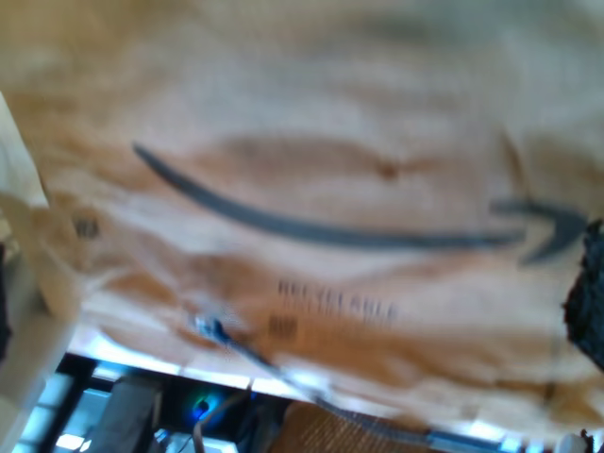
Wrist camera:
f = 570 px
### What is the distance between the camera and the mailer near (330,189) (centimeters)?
approx. 34.8 centimeters

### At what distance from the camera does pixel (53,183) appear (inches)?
approx. 15.8 inches

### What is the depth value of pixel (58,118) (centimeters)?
approx. 35.3 centimeters

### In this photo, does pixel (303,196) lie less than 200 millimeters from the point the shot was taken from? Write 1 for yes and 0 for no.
0

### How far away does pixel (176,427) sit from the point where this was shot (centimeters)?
approx. 166.6 centimeters

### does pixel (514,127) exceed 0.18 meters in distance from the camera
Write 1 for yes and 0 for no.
1

